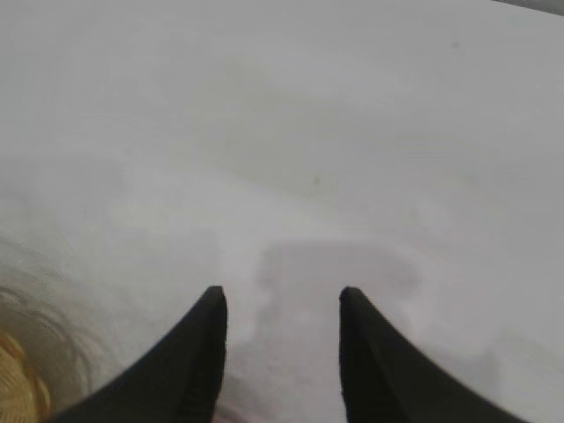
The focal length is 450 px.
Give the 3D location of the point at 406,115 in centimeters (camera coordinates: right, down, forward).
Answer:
(7.1, -5.0, 26.5)

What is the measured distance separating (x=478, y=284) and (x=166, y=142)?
0.195 metres

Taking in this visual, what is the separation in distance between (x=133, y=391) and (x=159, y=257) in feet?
0.632

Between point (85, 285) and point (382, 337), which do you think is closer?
point (382, 337)

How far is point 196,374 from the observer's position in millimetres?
86

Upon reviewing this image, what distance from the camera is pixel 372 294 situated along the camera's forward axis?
9.46 inches

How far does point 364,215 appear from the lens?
25.2cm

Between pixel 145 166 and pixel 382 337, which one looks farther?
pixel 145 166

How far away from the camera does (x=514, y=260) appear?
237 mm

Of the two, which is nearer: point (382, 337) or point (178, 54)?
point (382, 337)

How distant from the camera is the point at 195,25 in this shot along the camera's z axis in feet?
0.989

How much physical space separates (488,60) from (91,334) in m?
0.276

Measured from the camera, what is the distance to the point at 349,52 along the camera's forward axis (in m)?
0.282

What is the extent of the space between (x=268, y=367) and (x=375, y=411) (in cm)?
16.0

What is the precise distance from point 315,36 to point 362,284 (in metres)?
0.157

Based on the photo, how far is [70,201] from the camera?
276mm

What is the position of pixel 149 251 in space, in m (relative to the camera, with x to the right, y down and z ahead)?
(-0.078, 0.029, 0.262)

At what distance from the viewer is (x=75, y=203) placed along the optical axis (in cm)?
27.6

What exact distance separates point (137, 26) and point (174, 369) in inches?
11.08

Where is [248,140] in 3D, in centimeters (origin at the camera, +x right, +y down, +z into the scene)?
(-2.2, -3.7, 27.3)

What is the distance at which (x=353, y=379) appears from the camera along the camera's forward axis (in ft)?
0.337
